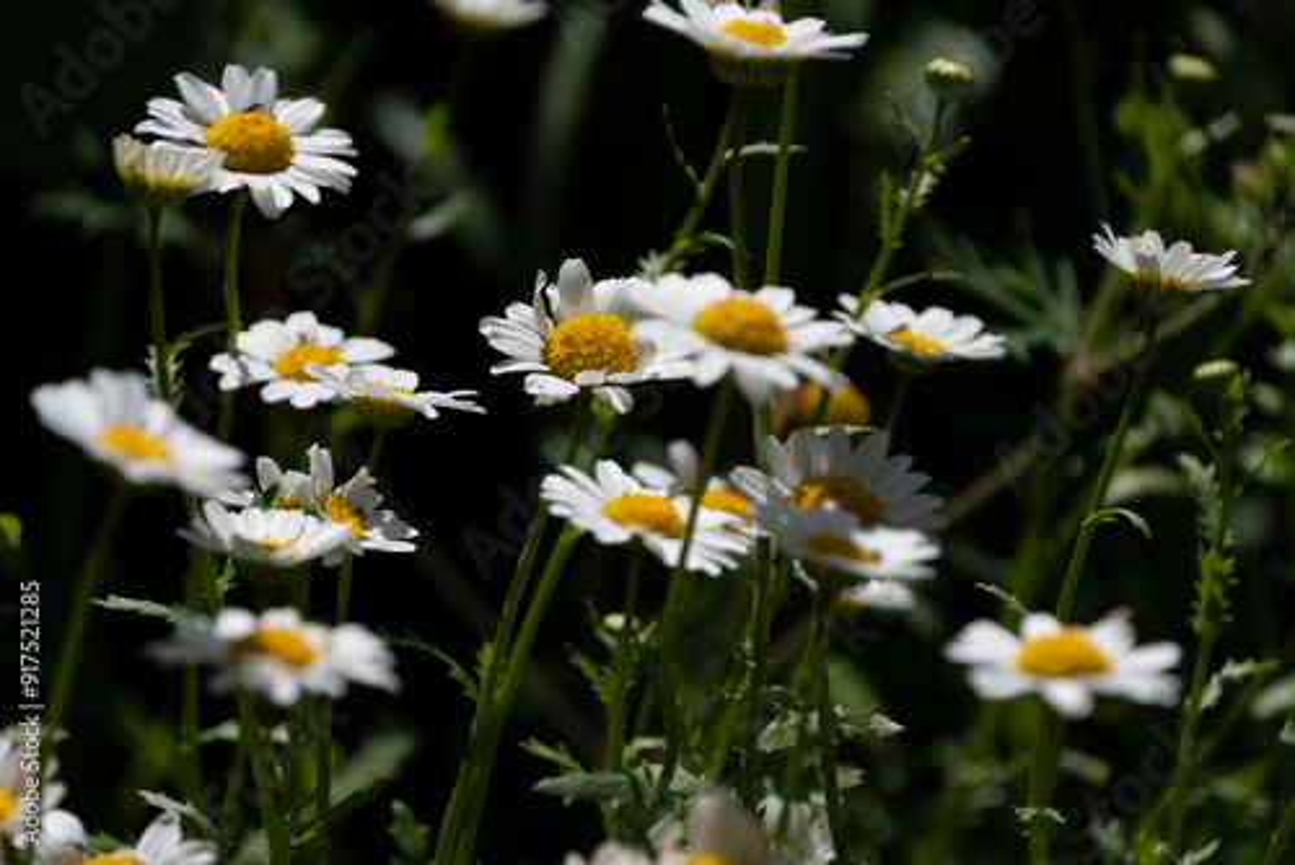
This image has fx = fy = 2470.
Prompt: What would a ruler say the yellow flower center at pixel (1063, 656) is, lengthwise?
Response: 13 mm

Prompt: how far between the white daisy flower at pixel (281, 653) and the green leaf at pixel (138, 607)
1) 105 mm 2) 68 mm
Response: 2

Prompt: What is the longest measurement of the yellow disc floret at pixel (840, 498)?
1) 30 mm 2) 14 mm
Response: 2

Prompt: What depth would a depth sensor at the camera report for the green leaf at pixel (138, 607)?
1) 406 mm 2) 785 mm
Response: 1

